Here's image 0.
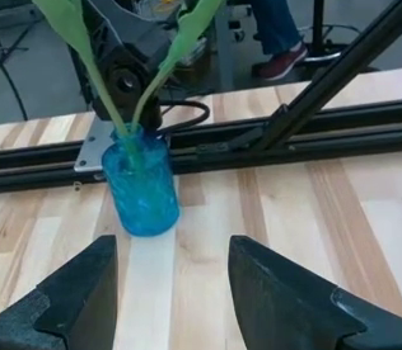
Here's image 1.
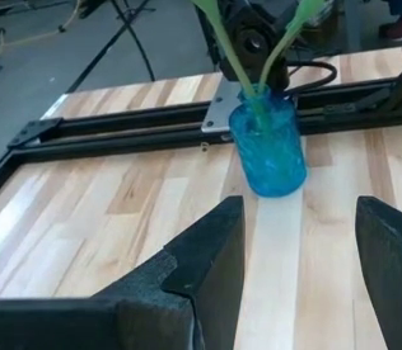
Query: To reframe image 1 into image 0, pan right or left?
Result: right
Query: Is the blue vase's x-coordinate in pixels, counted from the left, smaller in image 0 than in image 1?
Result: yes
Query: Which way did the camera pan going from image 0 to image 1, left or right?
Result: left
